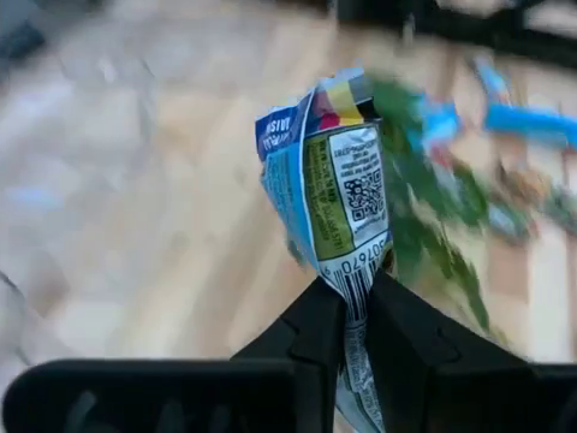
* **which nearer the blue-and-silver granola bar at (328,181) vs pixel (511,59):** blue-and-silver granola bar at (328,181)
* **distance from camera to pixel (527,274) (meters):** 0.333
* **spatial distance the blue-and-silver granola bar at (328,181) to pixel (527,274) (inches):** 12.8
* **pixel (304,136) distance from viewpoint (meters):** 0.090
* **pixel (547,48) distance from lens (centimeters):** 52.6
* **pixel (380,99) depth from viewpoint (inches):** 10.3
